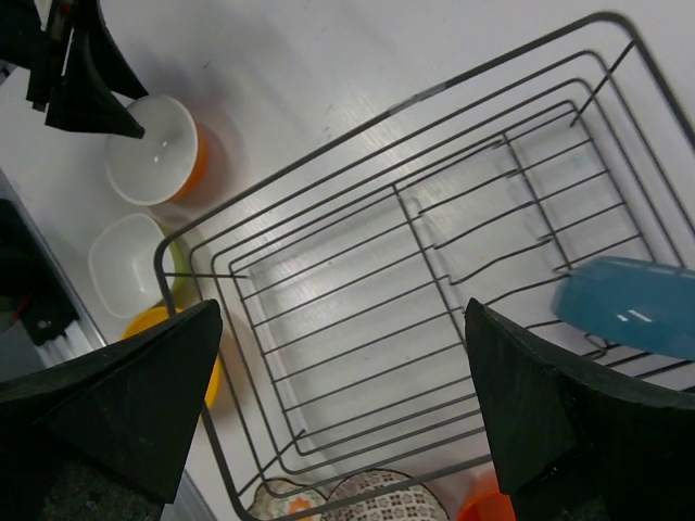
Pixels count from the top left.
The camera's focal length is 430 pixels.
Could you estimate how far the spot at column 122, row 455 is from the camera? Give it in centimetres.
9

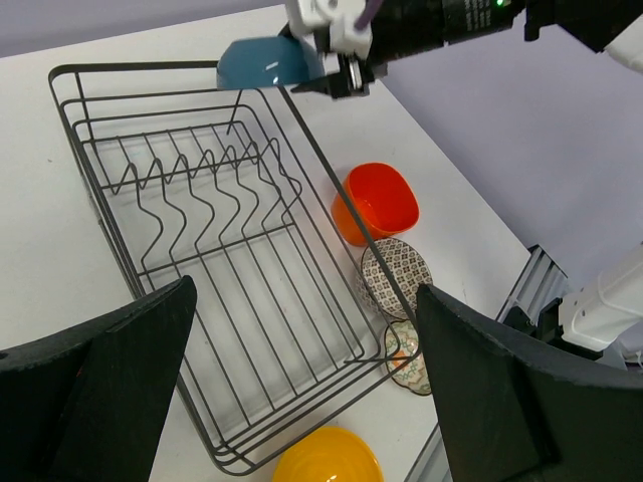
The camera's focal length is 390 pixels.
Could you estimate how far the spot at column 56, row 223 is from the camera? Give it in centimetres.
41

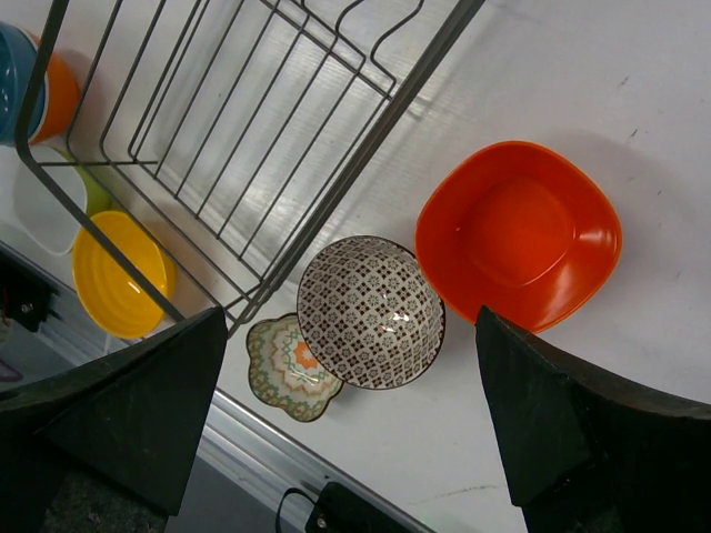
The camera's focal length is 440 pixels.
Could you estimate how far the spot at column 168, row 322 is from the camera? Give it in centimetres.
44

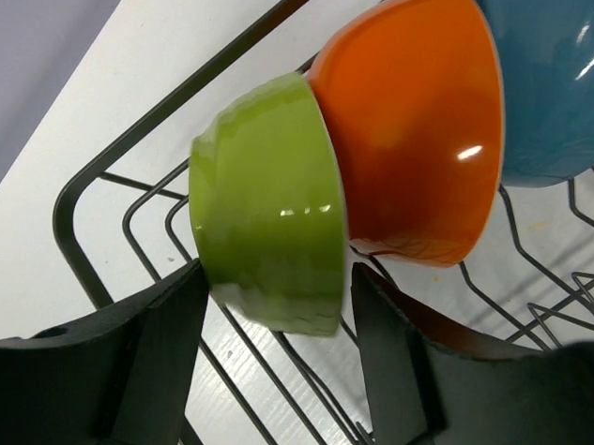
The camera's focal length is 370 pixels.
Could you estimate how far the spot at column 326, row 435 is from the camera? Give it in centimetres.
24

